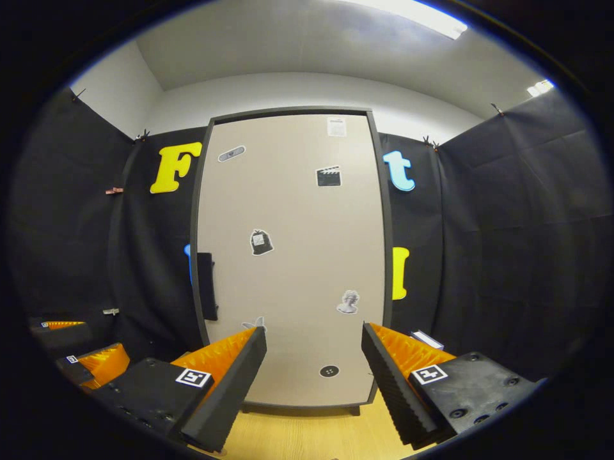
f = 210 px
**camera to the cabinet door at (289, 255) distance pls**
0.335m

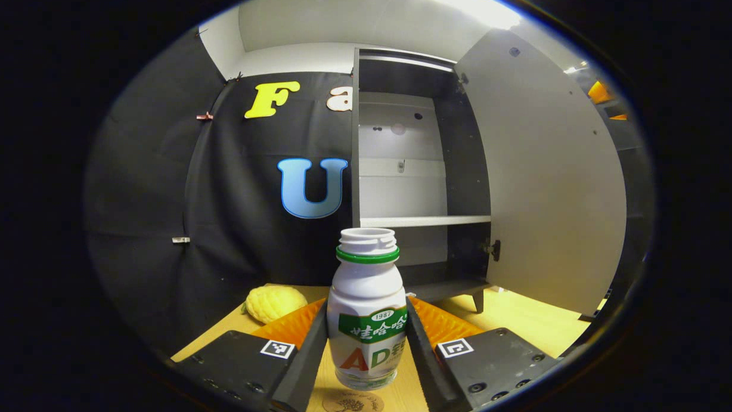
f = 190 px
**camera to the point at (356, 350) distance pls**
0.093m

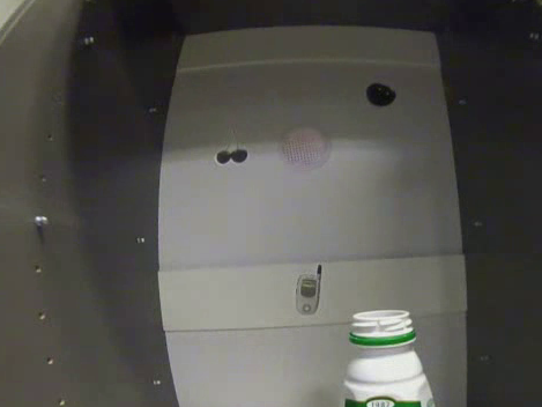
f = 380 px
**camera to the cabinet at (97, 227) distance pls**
0.295m

